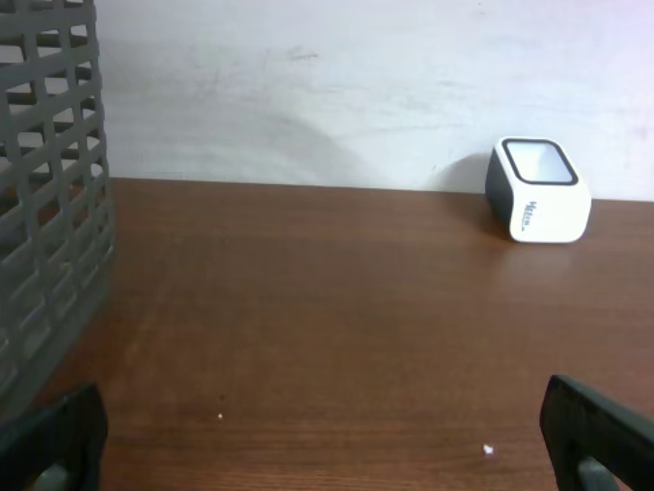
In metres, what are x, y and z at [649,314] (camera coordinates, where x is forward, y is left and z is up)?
(0.404, -0.297, -0.064)

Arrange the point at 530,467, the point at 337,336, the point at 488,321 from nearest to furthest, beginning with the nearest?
1. the point at 530,467
2. the point at 337,336
3. the point at 488,321

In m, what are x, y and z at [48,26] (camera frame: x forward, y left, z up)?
(0.262, 0.166, 0.131)

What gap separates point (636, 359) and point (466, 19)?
40.4 centimetres

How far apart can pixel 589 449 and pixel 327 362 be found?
265 mm

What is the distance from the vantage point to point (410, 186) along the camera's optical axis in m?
0.63

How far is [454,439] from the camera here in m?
0.28

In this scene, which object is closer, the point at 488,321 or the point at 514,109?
the point at 488,321

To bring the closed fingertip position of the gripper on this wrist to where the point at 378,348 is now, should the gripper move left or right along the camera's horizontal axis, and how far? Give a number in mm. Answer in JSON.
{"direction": "right", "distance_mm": 41}

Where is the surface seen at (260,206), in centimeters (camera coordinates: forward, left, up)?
(56.1, 8.4, 4.9)

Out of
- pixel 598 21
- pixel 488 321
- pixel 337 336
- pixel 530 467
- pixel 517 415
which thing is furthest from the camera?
pixel 598 21

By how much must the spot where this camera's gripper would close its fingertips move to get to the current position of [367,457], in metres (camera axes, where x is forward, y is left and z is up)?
(0.173, -0.025, -0.095)

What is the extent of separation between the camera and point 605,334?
0.38 m

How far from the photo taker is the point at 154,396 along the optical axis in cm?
30.0

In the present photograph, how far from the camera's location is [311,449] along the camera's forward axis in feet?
0.89

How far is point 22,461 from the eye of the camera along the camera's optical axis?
70 millimetres

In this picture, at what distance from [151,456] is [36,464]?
21.7 cm

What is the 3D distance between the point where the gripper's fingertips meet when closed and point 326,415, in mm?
214

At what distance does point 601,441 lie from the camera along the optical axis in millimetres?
75

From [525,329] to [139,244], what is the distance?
1.269 ft

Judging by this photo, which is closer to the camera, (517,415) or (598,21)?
(517,415)

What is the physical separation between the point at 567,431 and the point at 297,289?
335 mm

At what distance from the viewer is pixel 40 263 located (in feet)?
0.87

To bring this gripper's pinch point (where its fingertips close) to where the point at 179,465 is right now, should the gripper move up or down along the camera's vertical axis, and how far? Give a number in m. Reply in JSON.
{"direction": "down", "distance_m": 0.096}

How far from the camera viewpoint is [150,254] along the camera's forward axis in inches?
17.86

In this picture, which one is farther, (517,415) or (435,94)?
(435,94)

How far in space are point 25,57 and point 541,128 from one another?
1.857ft
